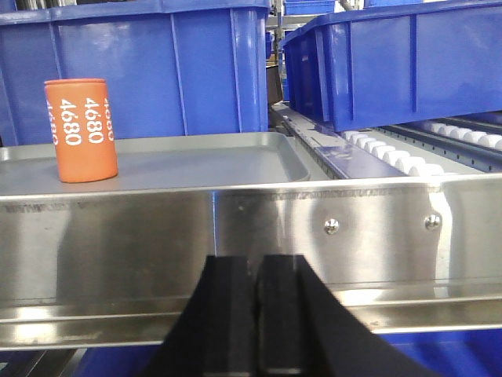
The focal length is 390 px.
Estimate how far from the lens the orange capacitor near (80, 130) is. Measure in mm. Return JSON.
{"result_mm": 317}

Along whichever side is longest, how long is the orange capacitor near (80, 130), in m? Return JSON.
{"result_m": 0.085}

